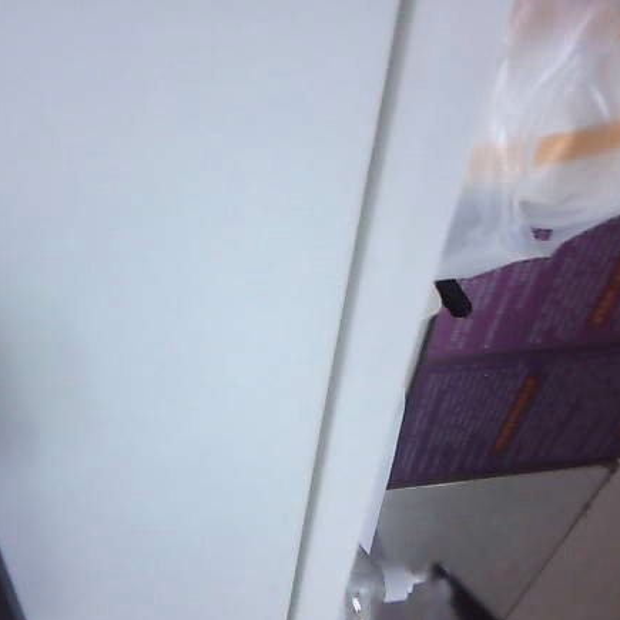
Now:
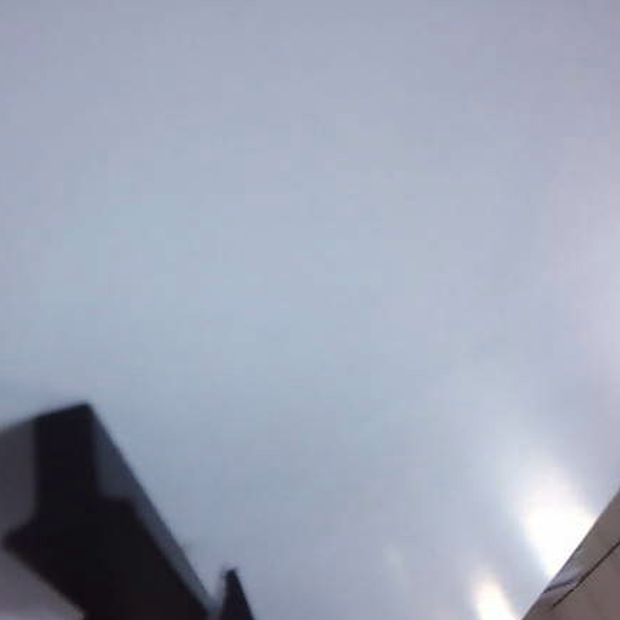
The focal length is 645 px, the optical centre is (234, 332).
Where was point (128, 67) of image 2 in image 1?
out of view
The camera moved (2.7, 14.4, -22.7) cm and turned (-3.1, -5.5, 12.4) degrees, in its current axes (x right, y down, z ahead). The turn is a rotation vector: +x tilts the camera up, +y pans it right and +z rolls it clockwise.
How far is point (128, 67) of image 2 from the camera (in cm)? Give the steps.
Same point in image 1: out of view, so can't triangulate
Depth ≈ 5.1 cm
